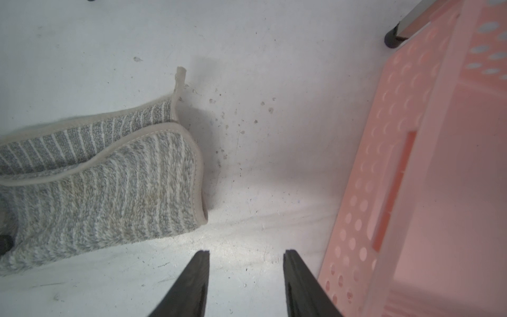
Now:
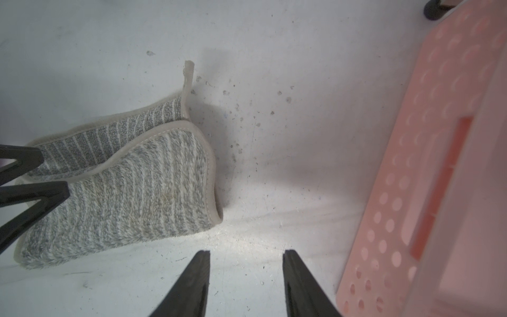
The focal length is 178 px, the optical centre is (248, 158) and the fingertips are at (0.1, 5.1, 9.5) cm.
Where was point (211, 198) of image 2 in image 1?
[198, 198]
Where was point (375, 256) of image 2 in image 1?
[346, 253]
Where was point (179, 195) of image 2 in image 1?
[165, 195]
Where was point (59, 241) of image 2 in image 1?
[26, 243]
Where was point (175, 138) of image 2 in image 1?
[163, 140]
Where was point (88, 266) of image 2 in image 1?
[61, 277]
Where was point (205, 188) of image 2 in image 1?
[192, 188]
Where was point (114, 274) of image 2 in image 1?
[91, 283]
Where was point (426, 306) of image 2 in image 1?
[384, 293]
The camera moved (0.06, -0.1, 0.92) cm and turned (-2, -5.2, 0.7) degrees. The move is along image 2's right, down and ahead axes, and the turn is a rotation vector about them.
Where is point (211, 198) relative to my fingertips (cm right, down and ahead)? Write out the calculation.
In image 1: (198, 198)
Lens distortion: small
With the camera's turn undone = (198, 198) rotated by (2, 5.2, -0.7) degrees = (216, 191)
Shift in y = 191 - 198 = -7 px, too small to triangulate
Depth by eye ~ 16.2 cm
Right of the camera ~ -3.4 cm
Down from the camera ~ 3.4 cm
Offset = (right, down, depth) - fingertips = (-3.4, 3.4, 16.2) - (0.1, 5.1, 9.5) = (-3.5, -1.7, 6.7) cm
Would closing now pinch that exact spot? no
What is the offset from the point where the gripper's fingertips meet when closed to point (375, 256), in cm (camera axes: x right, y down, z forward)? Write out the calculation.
In image 1: (346, 253)
Lens distortion: small
With the camera's turn undone = (346, 253) rotated by (2, 5.2, -0.7) degrees = (367, 249)
Shift in x = 367 - 375 = -8 px, too small to triangulate
Depth by eye ~ 13.2 cm
Right of the camera ~ 9.4 cm
Down from the camera ~ 6.8 cm
Offset = (right, down, depth) - fingertips = (9.4, 6.8, 13.2) - (0.1, 5.1, 9.5) = (9.3, 1.7, 3.7) cm
Would closing now pinch that exact spot? no
